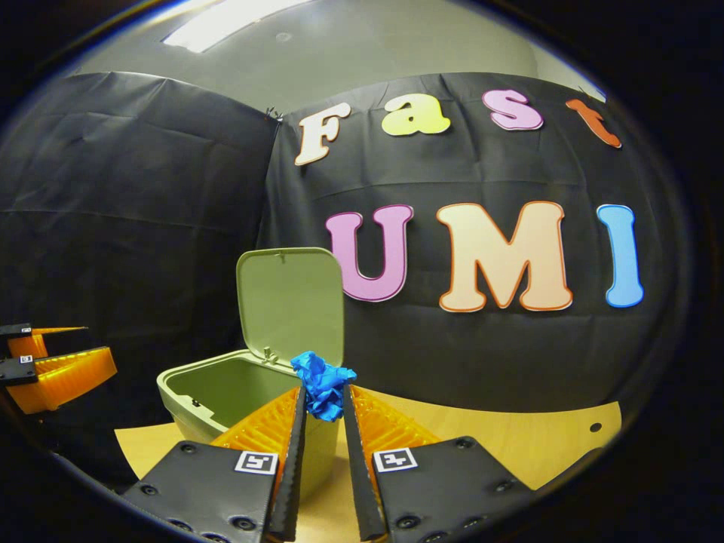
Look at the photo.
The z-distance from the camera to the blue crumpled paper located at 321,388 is 13.0 cm.
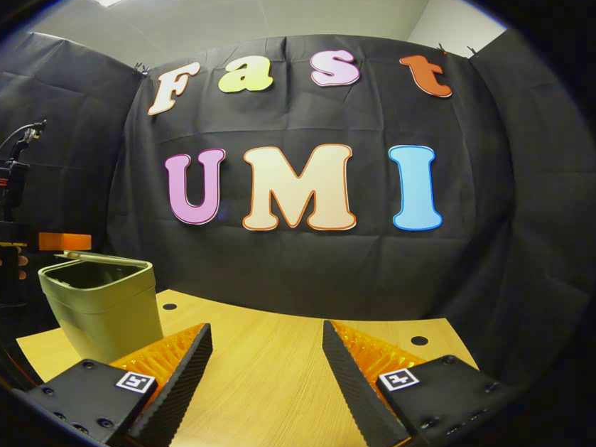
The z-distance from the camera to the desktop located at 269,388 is 35.9 cm.
